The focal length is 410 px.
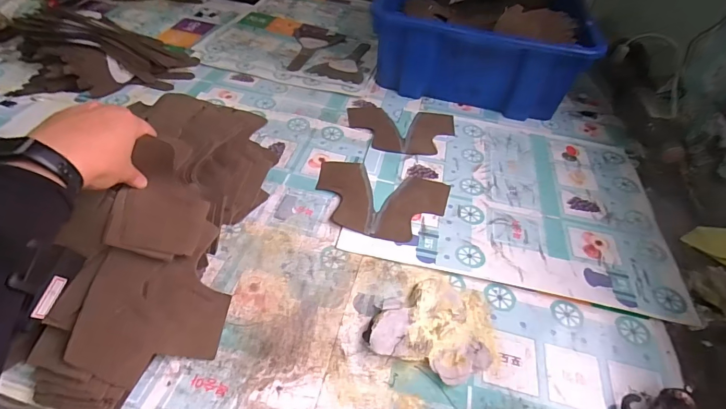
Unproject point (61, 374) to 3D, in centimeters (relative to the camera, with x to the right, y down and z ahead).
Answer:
(-27.1, 15.3, 36.4)

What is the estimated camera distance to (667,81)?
0.867 m

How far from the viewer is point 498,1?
3.539ft

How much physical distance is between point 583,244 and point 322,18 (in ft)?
2.804

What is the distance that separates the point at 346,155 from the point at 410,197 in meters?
0.138

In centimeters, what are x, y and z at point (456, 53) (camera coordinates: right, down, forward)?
(17.6, -28.5, 76.4)

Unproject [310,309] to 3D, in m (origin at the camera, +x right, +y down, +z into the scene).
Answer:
(-0.061, 0.121, 0.468)

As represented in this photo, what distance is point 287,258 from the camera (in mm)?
516

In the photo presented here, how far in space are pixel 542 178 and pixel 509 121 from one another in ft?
0.573

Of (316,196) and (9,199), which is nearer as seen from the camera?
(9,199)

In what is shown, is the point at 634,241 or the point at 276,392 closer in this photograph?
the point at 276,392

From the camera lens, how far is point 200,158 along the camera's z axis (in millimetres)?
462

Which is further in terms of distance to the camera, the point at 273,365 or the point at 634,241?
the point at 634,241

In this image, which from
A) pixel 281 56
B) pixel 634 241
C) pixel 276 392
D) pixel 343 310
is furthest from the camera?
pixel 281 56

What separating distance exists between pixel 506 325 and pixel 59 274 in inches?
17.65

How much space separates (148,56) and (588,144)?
865mm

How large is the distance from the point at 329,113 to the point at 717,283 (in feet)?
2.092

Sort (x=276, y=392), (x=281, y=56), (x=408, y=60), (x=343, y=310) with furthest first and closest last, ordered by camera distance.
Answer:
(x=281, y=56) > (x=408, y=60) > (x=343, y=310) > (x=276, y=392)

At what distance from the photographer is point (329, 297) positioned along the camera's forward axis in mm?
484

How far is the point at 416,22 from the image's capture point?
739 millimetres

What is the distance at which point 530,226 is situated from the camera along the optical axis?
1.932ft

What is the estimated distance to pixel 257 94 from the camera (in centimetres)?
79.0

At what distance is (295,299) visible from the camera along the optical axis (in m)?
0.476
